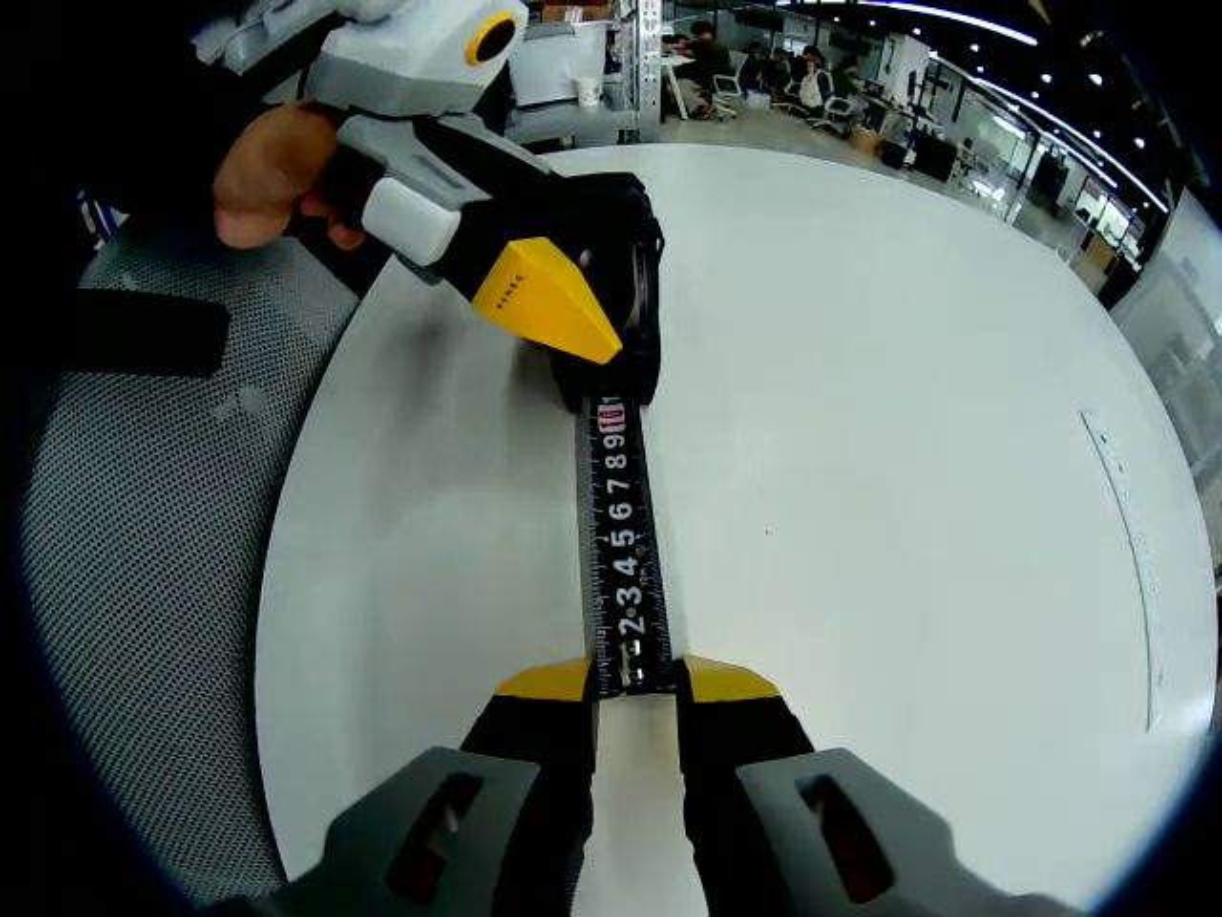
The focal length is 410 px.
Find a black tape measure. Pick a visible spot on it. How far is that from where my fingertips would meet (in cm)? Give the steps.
Where the fingertips would meet: pixel (637, 655), depth ≈ 12.5 cm
Black tape measure: pixel (625, 600), depth ≈ 12.3 cm
Ahead = object depth − fingertip depth = 12.3 − 12.5 = -0.2 cm
Right of the fingertips ≈ -0.4 cm
Down from the fingertips ≈ -2.1 cm
Distance = √(ahead² + right² + down²) = √((-0.2)² + (-0.4)² + (-2.1)²) = 2.1 cm
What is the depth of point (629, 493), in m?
0.138
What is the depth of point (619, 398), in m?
0.156
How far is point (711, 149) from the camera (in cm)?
37.2
